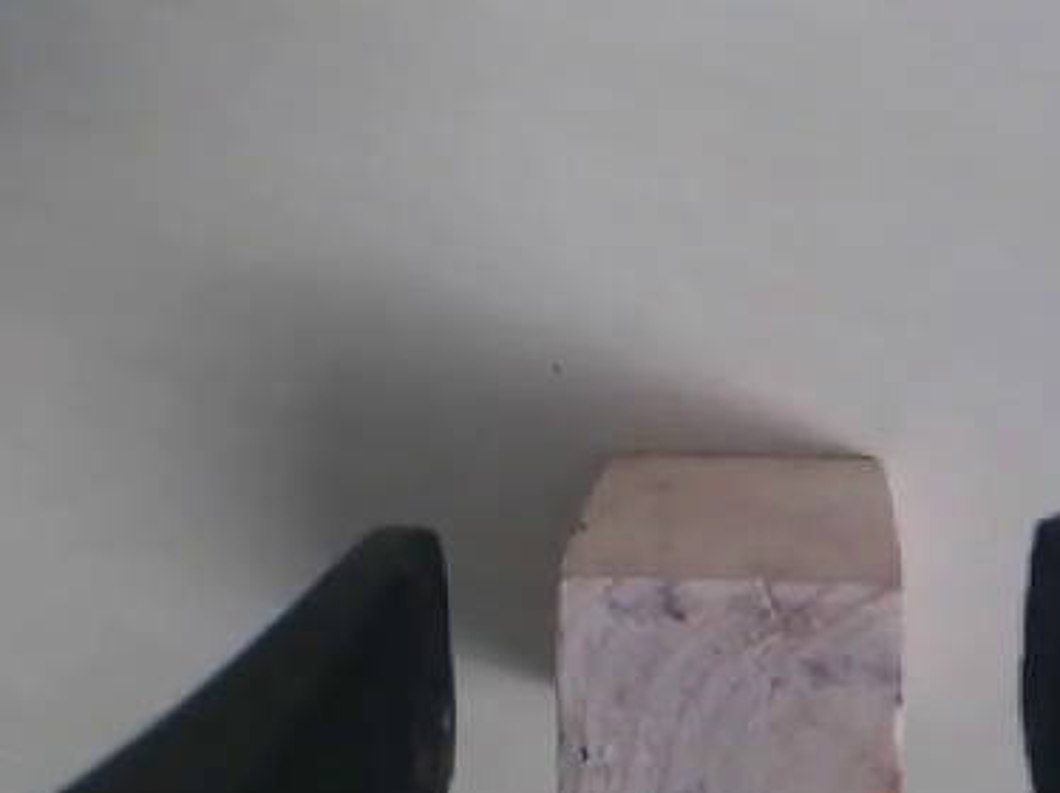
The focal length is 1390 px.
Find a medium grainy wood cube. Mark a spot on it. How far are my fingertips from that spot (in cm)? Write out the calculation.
Where the fingertips would meet: at (739, 628), depth ≈ 12.0 cm
Medium grainy wood cube: at (729, 652), depth ≈ 15.5 cm
Forward = object depth - fingertip depth = 15.5 - 12.0 = 3.5 cm
Right of the fingertips ≈ -0.1 cm
Down from the fingertips ≈ 1.2 cm
Straight-line distance = sqrt(forward^2 + right^2 + down^2) = sqrt(3.5^2 + (-0.1)^2 + 1.2^2) = 3.7 cm
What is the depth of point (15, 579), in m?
0.20
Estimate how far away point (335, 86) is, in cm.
18.8
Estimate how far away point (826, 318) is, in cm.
19.0
